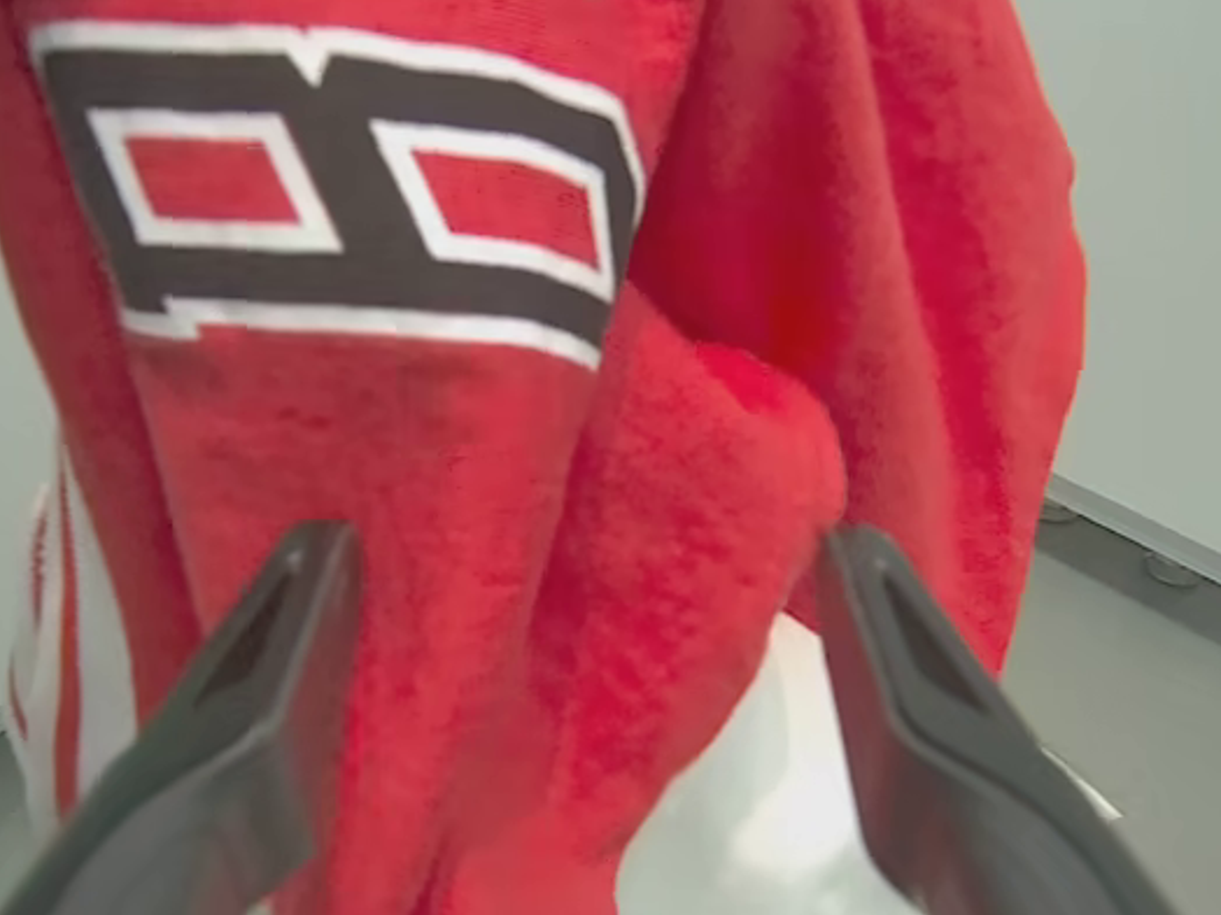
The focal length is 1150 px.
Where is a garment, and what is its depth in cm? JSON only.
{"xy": [530, 175], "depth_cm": 10.5}
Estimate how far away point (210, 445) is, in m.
0.11
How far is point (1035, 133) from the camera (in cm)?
14.4
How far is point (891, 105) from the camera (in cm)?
14.2
